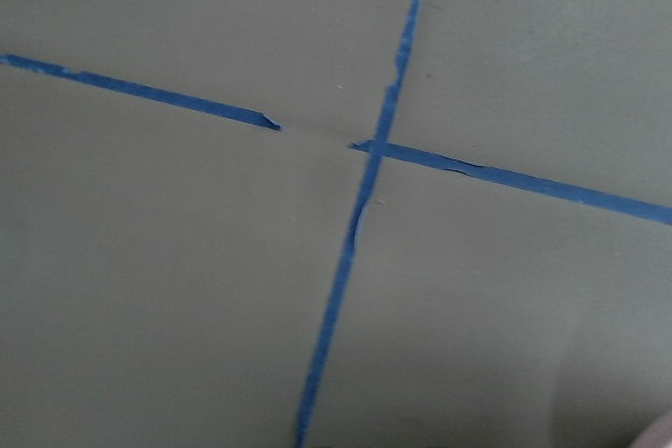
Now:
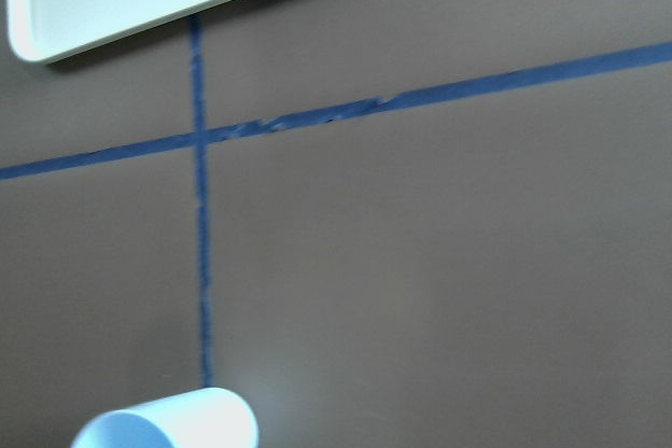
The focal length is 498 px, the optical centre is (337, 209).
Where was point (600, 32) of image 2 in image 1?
[207, 84]
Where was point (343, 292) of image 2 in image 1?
[0, 193]
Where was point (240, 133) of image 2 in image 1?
out of view
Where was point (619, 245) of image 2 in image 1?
[160, 222]
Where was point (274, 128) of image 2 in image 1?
[0, 61]
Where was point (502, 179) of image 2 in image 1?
[117, 155]
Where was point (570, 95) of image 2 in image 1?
[175, 117]
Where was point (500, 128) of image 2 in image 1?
[130, 121]
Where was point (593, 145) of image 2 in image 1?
[173, 155]
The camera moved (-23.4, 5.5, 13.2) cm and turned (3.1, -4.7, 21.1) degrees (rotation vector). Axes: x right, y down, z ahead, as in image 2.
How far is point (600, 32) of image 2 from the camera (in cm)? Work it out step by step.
Match in image 1: (207, 84)
Lens distortion: small
With the camera's turn undone = (207, 84) rotated by (-3.1, 4.7, -21.1) degrees = (220, 160)
Shift in x = 220 - 600 = -380 px
Pixels from centre = 220 - 337 = -117 px
Depth = (focal length * move right - pixels from centre * move ahead) / shift = (498 * (-23.4) - (-117) * 13.2) / (-380) = (-11653.2 - (-1544.4)) / (-380) = -10108.8 / (-380) = 26.6 cm
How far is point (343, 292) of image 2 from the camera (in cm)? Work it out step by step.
Match in image 1: (0, 193)
Lens distortion: small
With the camera's turn undone = (0, 193) rotated by (-3.1, 4.7, -21.1) degrees = (75, 329)
Shift in x = 75 - 343 = -268 px
Pixels from centre = 75 - 337 = -262 px
Depth = (focal length * move right - pixels from centre * move ahead) / shift = (498 * (-23.4) - (-262) * 13.2) / (-268) = (-11653.2 - (-3458.4)) / (-268) = -8194.8 / (-268) = 30.6 cm
